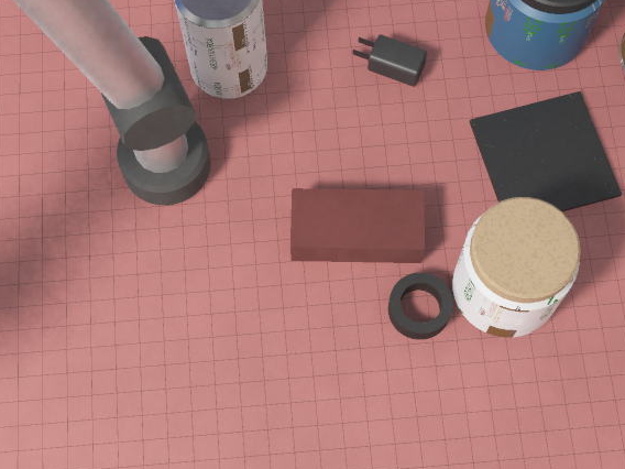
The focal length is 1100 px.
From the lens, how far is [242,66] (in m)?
0.88

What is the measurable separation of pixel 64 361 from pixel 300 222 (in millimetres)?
213

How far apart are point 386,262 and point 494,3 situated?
9.05 inches

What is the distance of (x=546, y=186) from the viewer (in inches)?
35.33

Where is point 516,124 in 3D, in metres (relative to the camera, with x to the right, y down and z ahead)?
(0.169, -0.091, 0.917)

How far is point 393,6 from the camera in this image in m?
0.96

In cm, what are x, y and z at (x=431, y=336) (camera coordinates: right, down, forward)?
(9.3, 7.9, 85.5)

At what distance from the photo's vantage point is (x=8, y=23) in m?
0.96

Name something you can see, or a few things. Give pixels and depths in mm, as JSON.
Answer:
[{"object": "plug", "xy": [394, 60], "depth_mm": 916}, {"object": "jar", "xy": [516, 266], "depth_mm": 774}, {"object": "can", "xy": [223, 34], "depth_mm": 831}]

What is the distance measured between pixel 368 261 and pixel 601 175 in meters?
0.20

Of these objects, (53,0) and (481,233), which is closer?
(53,0)

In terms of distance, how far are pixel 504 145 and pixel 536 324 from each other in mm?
162

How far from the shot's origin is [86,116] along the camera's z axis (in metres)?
0.93

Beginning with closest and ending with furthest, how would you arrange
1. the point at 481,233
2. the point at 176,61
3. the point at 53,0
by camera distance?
the point at 53,0 < the point at 481,233 < the point at 176,61

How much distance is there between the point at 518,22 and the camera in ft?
2.89

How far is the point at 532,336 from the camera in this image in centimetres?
85.9

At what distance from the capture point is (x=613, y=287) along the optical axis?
872mm

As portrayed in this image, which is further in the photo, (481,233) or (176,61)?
(176,61)
